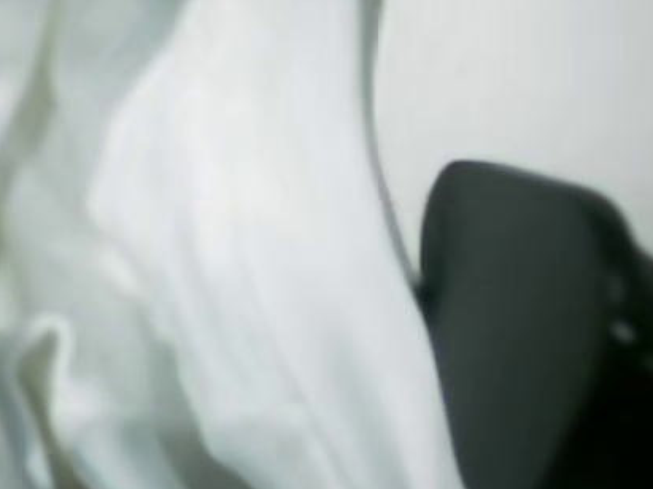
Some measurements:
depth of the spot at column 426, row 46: 13 centimeters
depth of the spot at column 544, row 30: 12 centimeters
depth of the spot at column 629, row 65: 12 centimeters
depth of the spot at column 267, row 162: 11 centimeters
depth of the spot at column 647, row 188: 12 centimeters
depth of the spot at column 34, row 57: 12 centimeters
